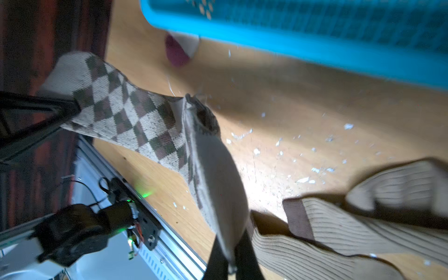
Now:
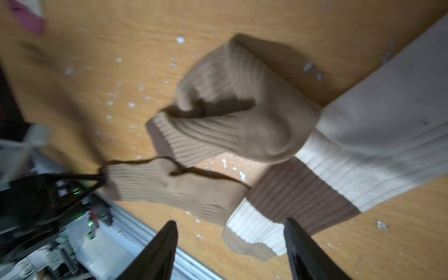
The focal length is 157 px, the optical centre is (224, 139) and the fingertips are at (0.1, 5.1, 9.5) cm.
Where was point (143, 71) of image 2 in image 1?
[290, 132]
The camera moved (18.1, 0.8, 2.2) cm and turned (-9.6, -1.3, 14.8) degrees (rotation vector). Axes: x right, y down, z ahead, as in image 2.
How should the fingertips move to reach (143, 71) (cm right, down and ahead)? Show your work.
In image 1: (290, 132)
Lens distortion: small
Without the rotation = (290, 132) rotated by (9.6, 1.3, -14.8) degrees = (289, 87)
Parallax in x = 289 - 143 = 146 px
Pixels from centre = 289 - 224 = 65 px
Depth = (focal length × move right - pixels from centre × move ahead) / parallax = (157 × 18.1 - 65 × 2.2) / 146 = (2841.7 - 143) / 146 = 2698.7 / 146 = 18.5 cm
Right of the camera ≈ -9.6 cm
Down from the camera ≈ -7.4 cm
From the fingertips = (right, down, depth) - fingertips = (-9.6, -7.4, 18.5) - (0.1, 5.1, 9.5) = (-9.7, -12.5, 9.0) cm
Is that point where the fingertips would close? no
